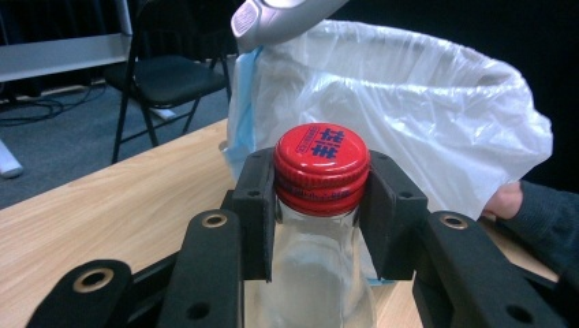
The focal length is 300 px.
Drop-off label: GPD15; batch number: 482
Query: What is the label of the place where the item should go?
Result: GPD15
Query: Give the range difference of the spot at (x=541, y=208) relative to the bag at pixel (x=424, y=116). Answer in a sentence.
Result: The range offset of the spot at (x=541, y=208) beyond the bag at pixel (x=424, y=116) is 19.3 centimeters.
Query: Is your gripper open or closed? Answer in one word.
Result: Open
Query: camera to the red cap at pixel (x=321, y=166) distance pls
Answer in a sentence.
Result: Seen from the camera, the red cap at pixel (x=321, y=166) lies at a depth of 8.6 centimeters.
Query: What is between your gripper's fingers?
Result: A clear bottle with a red cap is between my gripper's fingers.
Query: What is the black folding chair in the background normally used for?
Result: It is normally used for sitting on.
